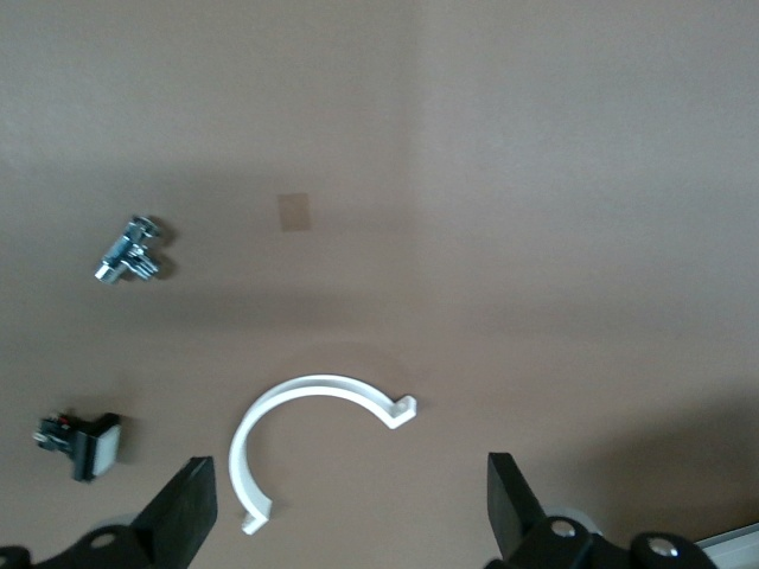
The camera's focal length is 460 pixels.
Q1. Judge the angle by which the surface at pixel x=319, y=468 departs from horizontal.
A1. 0 deg.

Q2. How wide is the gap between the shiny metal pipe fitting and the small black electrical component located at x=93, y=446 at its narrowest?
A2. 122 millimeters.

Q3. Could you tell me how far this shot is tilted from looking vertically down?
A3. 15 deg.

